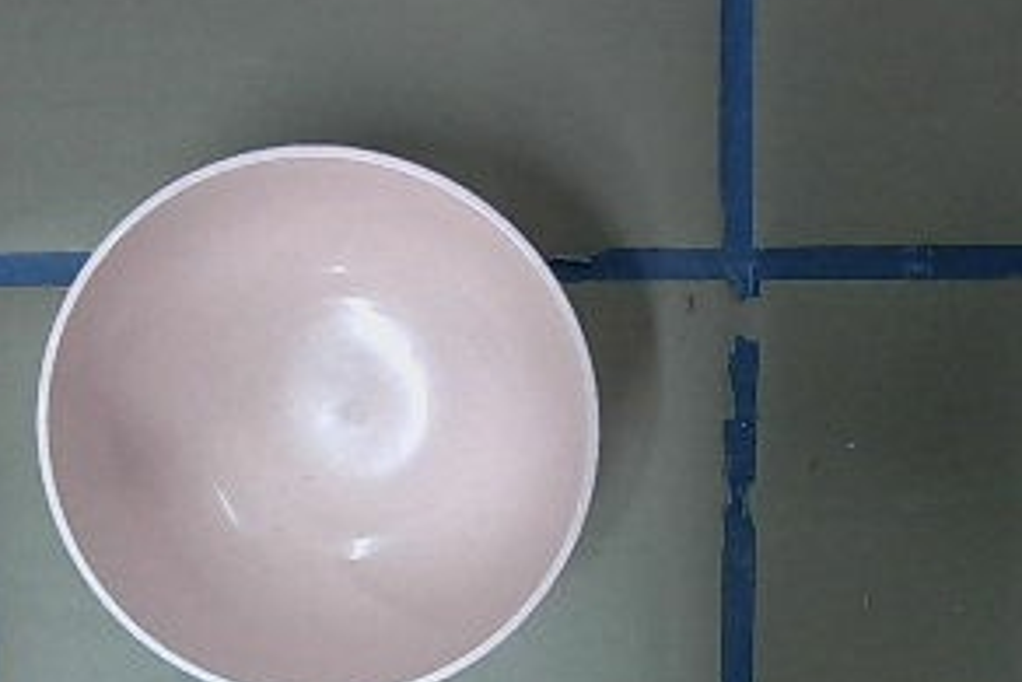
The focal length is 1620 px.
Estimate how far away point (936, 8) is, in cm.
47.4
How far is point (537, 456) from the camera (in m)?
0.465
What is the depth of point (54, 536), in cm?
50.4
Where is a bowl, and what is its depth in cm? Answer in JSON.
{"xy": [320, 424], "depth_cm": 49.0}
